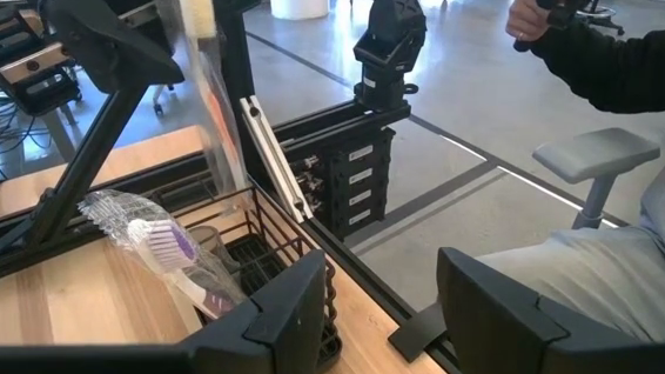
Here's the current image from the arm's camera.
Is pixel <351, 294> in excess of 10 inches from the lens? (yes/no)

yes

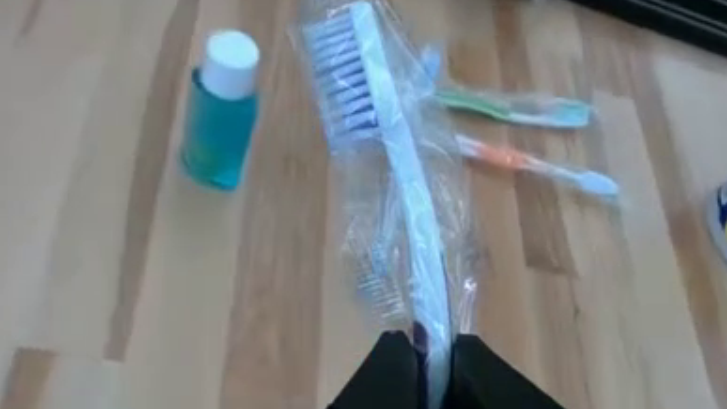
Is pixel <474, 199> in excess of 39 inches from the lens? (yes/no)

no

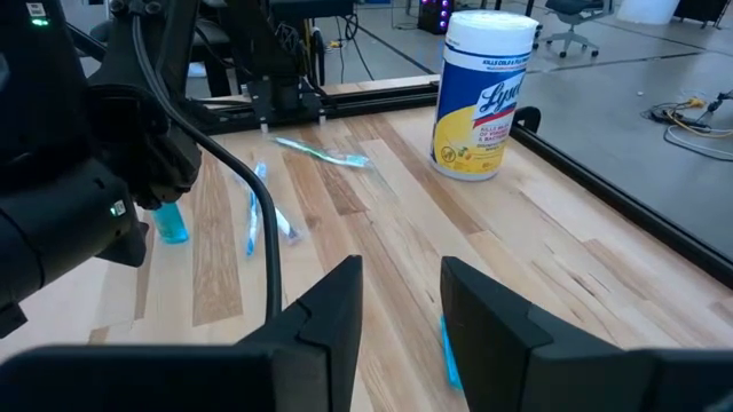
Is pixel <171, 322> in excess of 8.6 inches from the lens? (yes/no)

yes

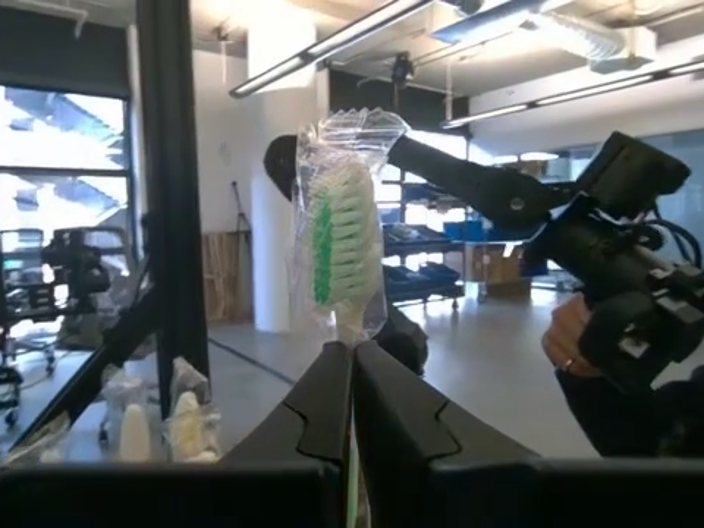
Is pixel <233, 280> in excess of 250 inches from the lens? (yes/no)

no

